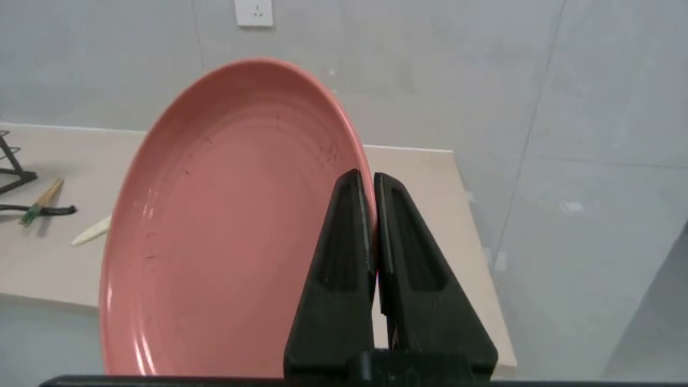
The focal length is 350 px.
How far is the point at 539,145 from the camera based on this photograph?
31.60 inches

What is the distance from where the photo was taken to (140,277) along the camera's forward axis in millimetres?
183

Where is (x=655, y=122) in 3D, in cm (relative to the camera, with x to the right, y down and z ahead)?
(66.5, -14.5, 74.3)

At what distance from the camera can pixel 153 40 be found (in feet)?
2.75

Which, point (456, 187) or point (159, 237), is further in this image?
point (456, 187)

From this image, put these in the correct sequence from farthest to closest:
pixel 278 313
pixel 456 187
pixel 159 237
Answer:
pixel 456 187 → pixel 159 237 → pixel 278 313

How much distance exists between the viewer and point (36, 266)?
47.1cm

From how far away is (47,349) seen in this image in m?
0.46

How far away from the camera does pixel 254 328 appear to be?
0.493 feet

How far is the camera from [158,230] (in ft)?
0.61

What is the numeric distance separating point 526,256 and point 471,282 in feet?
1.81

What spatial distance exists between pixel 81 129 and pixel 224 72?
3.519 ft

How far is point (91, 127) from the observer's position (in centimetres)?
98.2

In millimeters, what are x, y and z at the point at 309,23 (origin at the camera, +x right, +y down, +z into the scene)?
(-74, -364, 763)

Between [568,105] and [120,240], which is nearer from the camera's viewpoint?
[120,240]

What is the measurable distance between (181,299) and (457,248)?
46.9cm

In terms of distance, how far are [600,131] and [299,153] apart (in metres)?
0.86

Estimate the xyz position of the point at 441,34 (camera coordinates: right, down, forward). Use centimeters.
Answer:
(20.5, -32.5, 73.2)

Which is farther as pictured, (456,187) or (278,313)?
(456,187)

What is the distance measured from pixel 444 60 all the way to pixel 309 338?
0.79 m

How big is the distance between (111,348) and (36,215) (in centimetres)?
56.8

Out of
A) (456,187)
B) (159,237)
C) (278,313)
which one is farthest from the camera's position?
(456,187)

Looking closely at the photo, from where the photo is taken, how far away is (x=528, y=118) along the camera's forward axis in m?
0.78
